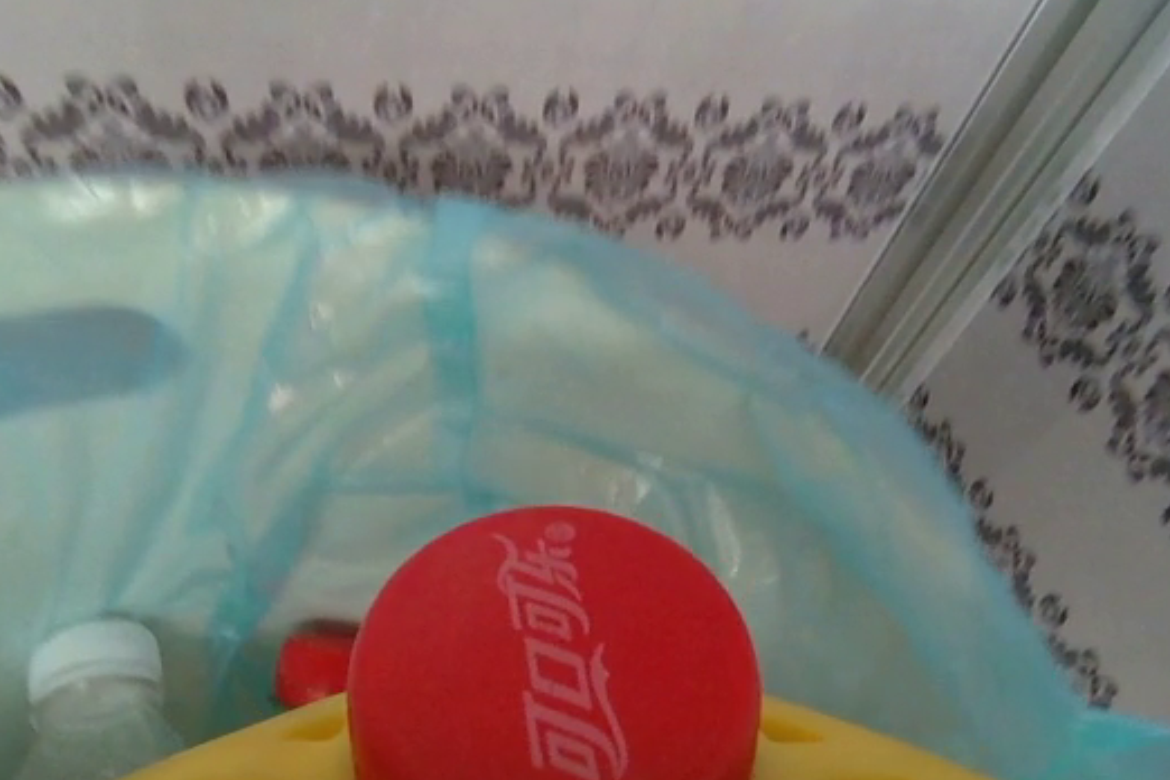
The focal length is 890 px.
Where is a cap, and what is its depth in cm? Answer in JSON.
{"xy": [556, 693], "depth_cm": 6.9}
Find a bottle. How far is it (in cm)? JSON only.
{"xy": [93, 678], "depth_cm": 22.9}
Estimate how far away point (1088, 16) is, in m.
0.31
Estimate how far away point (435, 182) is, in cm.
32.9
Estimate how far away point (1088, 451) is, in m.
0.36
